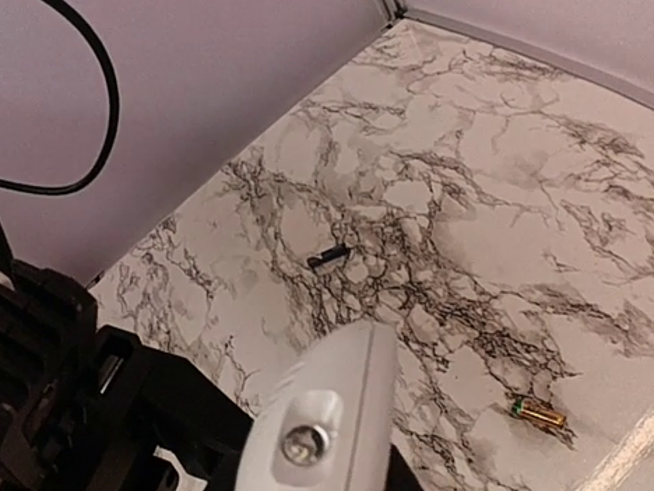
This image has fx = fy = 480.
**Question:** So how far away from us is the small dark strip at pixel [329, 258] in this picture? In centimeters, please. Number only.
**Answer:** 48.8

**Question:** Could you tell me how far apart the surface at [146, 140] and the small dark strip at pixel [329, 258] really are? In centimeters, please. Number only.
**Answer:** 34.1

**Question:** Can you tell if the surface at [573, 379] is closer to the camera than the surface at [496, 176]? True or false?
**Answer:** True.

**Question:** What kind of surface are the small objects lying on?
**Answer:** They are lying on a pale surface with a dark-veined marble pattern.

**Question:** What depth does the camera see the surface at [642, 67] at? In centimeters, please. Number only.
**Answer:** 43.5

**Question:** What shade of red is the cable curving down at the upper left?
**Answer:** It isn't red; it's black.

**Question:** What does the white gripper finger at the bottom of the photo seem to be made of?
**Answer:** It seems to be made of hard plastic, with a metal screw set into it.

